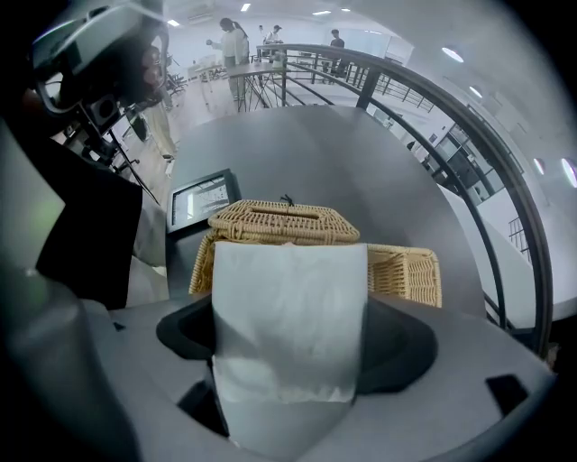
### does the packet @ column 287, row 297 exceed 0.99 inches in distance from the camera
yes

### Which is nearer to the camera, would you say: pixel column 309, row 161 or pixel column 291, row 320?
pixel column 291, row 320

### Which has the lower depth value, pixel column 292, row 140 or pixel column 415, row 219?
pixel column 415, row 219

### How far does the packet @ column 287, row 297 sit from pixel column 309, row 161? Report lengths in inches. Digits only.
13.5

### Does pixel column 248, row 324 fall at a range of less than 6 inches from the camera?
yes

